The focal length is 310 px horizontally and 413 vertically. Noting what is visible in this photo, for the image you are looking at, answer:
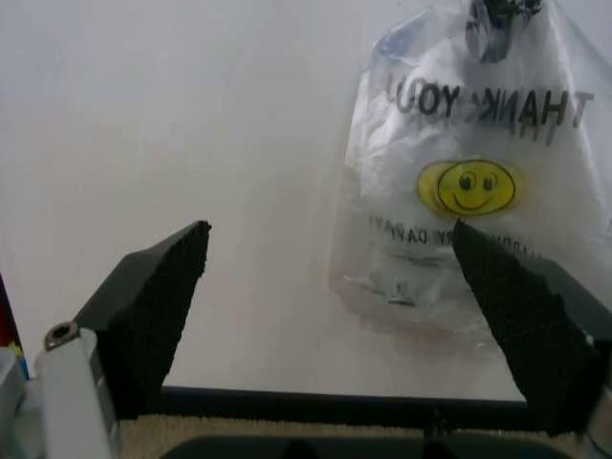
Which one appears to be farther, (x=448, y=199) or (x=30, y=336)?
(x=30, y=336)

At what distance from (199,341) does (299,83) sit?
37.8cm

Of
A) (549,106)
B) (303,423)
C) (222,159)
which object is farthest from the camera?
(303,423)

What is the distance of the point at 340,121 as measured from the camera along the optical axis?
45.8 cm

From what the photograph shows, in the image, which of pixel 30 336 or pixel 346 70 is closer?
pixel 346 70

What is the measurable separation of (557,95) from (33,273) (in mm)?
810

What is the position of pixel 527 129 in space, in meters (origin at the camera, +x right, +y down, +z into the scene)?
(0.284, -0.098, 0.402)

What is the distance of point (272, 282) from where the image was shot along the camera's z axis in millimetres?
528

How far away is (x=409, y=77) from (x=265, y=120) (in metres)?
0.204

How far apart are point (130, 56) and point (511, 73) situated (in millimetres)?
514

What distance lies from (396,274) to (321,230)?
0.127 m

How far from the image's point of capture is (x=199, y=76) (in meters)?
0.445

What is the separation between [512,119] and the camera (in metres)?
0.414

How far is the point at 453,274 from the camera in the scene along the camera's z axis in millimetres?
455

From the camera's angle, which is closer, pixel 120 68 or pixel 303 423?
pixel 120 68

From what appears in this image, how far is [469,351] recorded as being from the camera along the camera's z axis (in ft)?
1.829

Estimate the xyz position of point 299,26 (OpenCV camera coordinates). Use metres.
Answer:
(-0.010, -0.210, 0.427)

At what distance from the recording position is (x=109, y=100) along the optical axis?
45.7 cm

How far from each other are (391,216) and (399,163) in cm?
5.6

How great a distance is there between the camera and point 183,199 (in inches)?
19.42

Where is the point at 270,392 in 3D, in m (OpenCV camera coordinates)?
(-0.069, 0.230, 0.590)

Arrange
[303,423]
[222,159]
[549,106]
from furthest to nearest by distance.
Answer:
1. [303,423]
2. [222,159]
3. [549,106]

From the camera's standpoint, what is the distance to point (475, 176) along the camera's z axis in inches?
16.89
